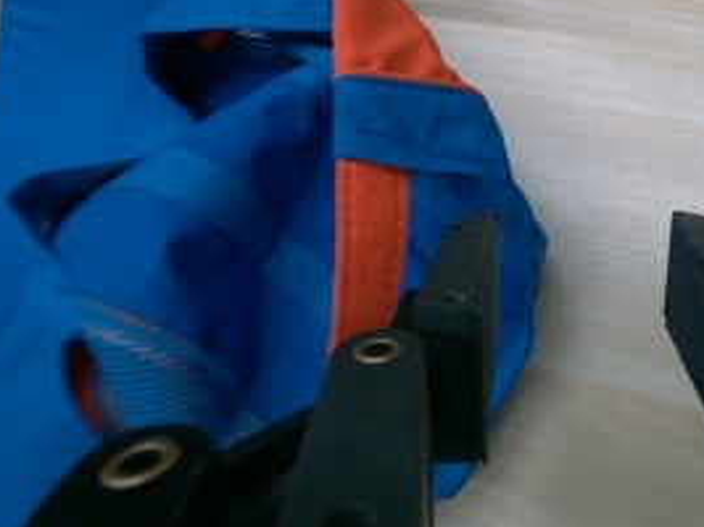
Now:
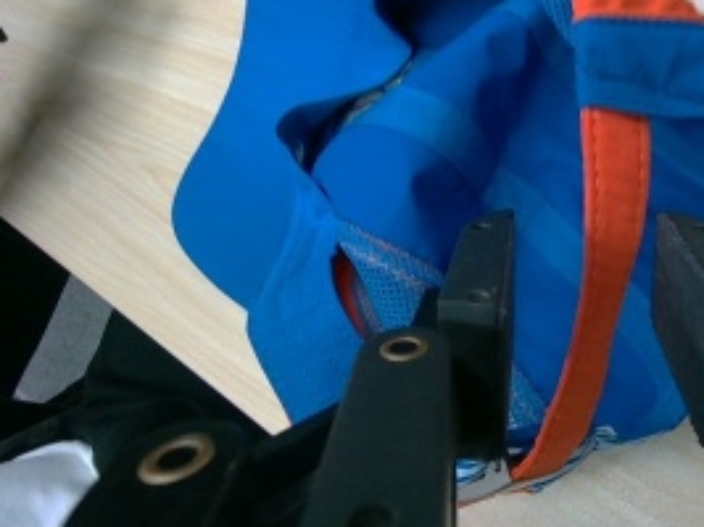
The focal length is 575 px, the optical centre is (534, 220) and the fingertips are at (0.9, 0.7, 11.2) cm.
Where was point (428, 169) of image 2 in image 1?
[191, 235]
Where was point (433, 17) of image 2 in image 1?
[220, 88]
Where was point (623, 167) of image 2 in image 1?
[380, 216]
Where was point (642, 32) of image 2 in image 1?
[402, 93]
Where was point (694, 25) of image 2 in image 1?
[457, 91]
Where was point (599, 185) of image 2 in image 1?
[353, 234]
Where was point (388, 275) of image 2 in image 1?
[131, 353]
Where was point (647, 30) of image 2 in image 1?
[408, 91]
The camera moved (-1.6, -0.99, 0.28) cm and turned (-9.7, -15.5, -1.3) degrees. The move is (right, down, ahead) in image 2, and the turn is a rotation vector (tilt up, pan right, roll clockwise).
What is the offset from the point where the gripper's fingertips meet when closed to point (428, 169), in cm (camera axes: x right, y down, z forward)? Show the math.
Match in image 1: (191, 235)
Lens distortion: small
Without the rotation = (191, 235) rotated by (9.7, 15.5, 1.3) degrees = (375, 135)
Shift in x = 375 − 428 = -53 px
Pixels from centre = 375 − 534 = -159 px
Depth = (focal length × move right − pixels from centre × move ahead) / shift = (575 × (-1.6) − (-159) × 0.28) / (-53) = (-920 − (-44.52)) / (-53) = -875.48 / (-53) = 16.5 cm
Right of the camera = (x − centre x) × depth / focal length = (428 − 534) × 16.5 / 575 = -3.0 cm
Down from the camera = (y − centre y) × depth / focal length = (169 − 220) × 16.5 / 575 = -1.5 cm
From the fingertips = (right, down, depth) − fingertips = (-3.0, -1.5, 16.5) − (0.9, 0.7, 11.2) = (-3.9, -2.2, 5.3) cm
Between the fingers? no
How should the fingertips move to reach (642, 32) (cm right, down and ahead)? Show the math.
Match in image 1: (402, 93)
Lens distortion: small
Without the rotation = (402, 93) rotated by (9.7, 15.5, 1.3) degrees = (562, -11)
Shift in x = 562 − 642 = -80 px
Pixels from centre = 562 − 534 = 28 px
Depth = (focal length × move right − pixels from centre × move ahead) / shift = (575 × (-1.6) − 28 × 0.28) / (-80) = (-920 − 7.84) / (-80) = -927.84 / (-80) = 11.6 cm
Right of the camera = (x − centre x) × depth / focal length = (642 − 534) × 11.6 / 575 = 2.2 cm
Down from the camera = (y − centre y) × depth / focal length = (32 − 220) × 11.6 / 575 = -3.8 cm
From the fingertips = (right, down, depth) − fingertips = (2.2, -3.8, 11.6) − (0.9, 0.7, 11.2) = (1.3, -4.5, 0.4) cm
Between the fingers? no
